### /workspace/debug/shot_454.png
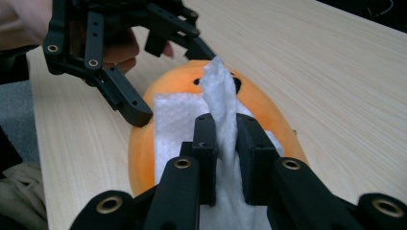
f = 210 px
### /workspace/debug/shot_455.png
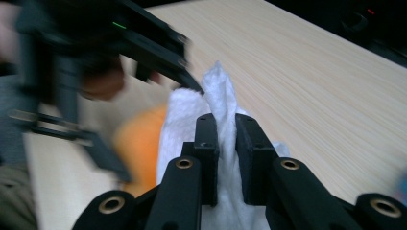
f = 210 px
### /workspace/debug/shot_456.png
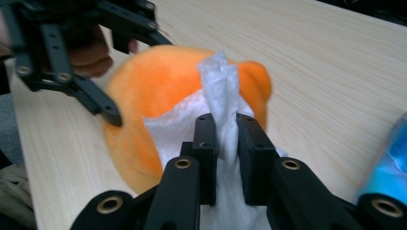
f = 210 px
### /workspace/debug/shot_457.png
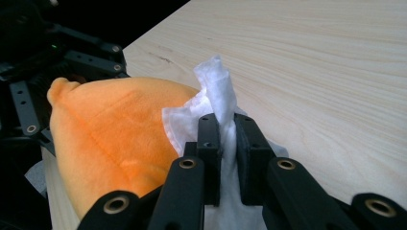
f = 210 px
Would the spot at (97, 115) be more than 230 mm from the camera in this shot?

no

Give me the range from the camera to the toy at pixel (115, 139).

I'd say 103 mm.

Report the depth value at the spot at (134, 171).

92 mm.

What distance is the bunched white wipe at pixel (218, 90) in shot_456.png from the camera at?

106 mm.

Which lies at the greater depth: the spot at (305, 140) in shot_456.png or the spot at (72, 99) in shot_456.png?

It's the spot at (72, 99) in shot_456.png.

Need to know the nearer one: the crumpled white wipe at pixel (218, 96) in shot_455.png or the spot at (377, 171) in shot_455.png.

The nearer one is the crumpled white wipe at pixel (218, 96) in shot_455.png.

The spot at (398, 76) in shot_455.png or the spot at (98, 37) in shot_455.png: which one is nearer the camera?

The spot at (98, 37) in shot_455.png sits closer.

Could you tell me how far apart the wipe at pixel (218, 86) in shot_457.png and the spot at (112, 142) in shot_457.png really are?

I'd say 61 mm.

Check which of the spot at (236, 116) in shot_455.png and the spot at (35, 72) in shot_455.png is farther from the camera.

the spot at (35, 72) in shot_455.png

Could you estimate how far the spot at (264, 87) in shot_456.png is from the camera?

138 mm, roughly.

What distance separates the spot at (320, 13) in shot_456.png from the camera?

About 428 mm from the camera.

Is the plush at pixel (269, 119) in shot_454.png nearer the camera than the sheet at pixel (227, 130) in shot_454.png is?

no

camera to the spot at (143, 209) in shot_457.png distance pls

The spot at (143, 209) in shot_457.png sits about 60 mm away.

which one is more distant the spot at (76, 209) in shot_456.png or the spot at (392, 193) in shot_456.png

My answer is the spot at (76, 209) in shot_456.png.

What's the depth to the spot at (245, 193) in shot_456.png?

The spot at (245, 193) in shot_456.png sits about 79 mm away.

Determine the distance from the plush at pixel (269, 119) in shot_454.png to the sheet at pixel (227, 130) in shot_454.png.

44 mm or so.

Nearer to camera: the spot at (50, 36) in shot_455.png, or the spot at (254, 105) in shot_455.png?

The spot at (50, 36) in shot_455.png is in front.

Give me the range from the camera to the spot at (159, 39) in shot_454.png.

195 mm from the camera.

